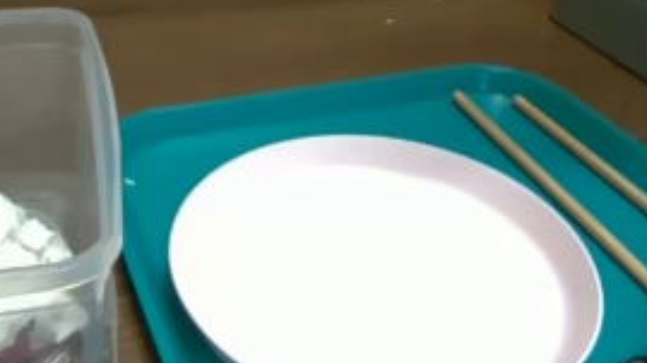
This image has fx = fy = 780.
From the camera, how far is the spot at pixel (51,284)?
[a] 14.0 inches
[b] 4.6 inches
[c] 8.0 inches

[c]

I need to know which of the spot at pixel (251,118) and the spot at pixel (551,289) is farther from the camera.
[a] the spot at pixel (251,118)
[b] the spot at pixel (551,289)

[a]

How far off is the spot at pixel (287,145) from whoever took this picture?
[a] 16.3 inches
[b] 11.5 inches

[a]

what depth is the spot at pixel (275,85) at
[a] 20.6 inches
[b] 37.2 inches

[a]

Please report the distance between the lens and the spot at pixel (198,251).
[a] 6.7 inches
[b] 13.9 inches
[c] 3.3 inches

[b]

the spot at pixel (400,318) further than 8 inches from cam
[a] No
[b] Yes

[b]

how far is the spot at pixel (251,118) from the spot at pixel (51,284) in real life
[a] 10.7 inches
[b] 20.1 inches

[a]

